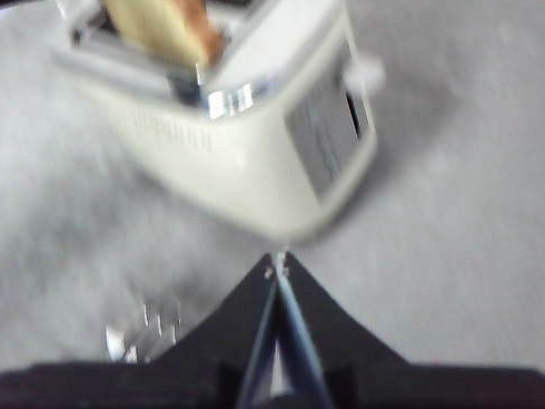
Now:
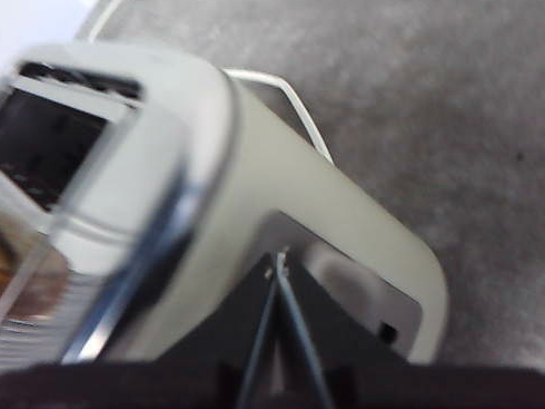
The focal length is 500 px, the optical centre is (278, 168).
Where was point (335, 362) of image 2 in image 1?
on the gripper
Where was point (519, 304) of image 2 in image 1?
[408, 148]
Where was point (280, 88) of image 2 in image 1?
hidden
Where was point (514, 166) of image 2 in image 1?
[412, 91]
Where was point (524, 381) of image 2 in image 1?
on the gripper
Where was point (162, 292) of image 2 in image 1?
[315, 45]
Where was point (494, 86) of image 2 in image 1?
[406, 54]
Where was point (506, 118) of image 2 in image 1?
[410, 70]
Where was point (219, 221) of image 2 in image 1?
[334, 28]
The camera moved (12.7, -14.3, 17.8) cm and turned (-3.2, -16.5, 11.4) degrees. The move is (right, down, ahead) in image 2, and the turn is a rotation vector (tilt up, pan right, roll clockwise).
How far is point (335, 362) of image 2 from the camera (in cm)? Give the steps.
In image 1: it moves with the camera, so can't triangulate
Depth by eye ≈ 7.9 cm
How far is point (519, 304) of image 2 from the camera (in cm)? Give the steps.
In image 1: (408, 148)
Lens distortion: small
Corrected for the turn = (408, 148) rotated by (3.2, 16.5, -11.4) degrees = (569, 71)
Disparity in y = 71 - 304 = -233 px
Pixels from centre = 71 - 168 = -97 px
Depth = (focal length · move down - pixels from centre · move ahead) / disparity = (500 · (-14.3) - (-97) · 17.8) / (-233) = (-7150 - (-1726.6)) / (-233) = -5423.4 / (-233) = 23.3 cm
